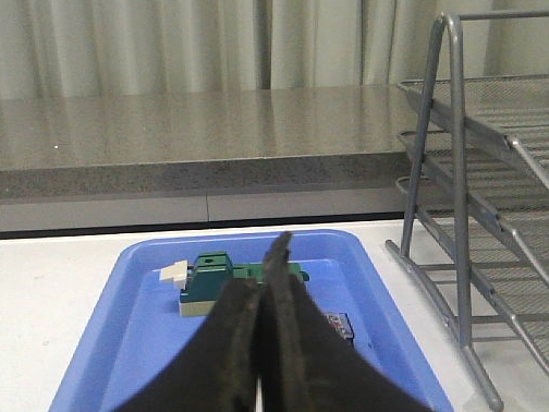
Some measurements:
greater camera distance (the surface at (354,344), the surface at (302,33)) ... surface at (302,33)
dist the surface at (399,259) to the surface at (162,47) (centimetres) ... 84.4
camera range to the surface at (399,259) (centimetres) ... 60.0
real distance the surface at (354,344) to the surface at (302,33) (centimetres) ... 91.6
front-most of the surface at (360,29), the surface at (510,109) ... surface at (510,109)
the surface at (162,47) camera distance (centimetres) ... 121.4
